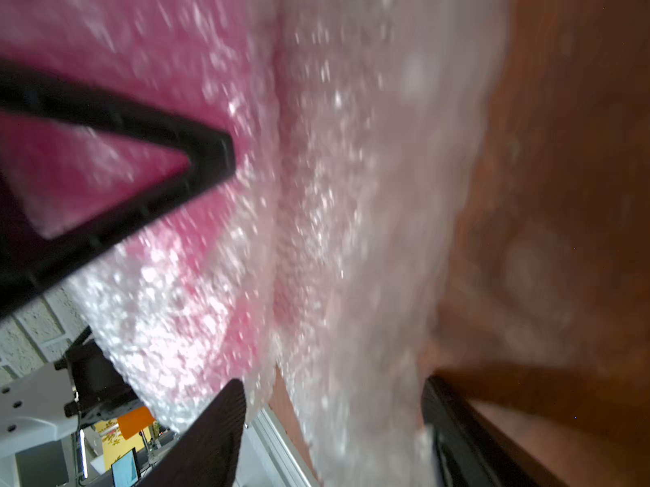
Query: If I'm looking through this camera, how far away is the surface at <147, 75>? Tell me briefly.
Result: 0.076 m from the camera.
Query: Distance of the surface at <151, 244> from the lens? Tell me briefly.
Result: It's 0.106 m away.
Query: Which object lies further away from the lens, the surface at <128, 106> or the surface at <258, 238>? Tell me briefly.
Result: Farther: the surface at <258, 238>
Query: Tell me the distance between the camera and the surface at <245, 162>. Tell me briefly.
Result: 0.098 m from the camera.
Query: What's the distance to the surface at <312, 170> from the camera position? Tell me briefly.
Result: About 0.092 m from the camera.
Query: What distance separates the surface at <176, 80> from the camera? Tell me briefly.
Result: Approximately 0.079 m.
